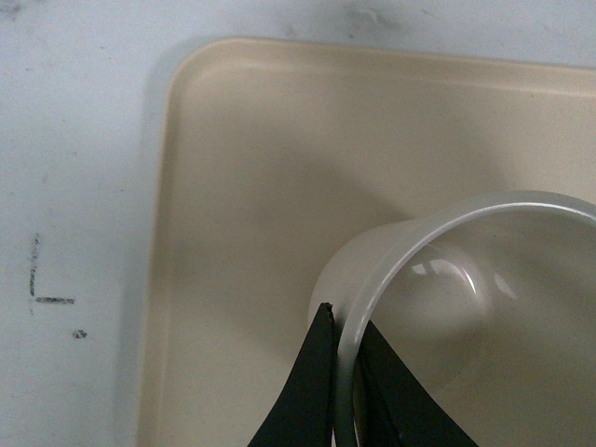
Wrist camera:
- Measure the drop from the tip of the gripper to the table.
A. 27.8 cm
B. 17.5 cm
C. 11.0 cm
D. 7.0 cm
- D
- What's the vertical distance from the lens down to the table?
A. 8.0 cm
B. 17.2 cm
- B
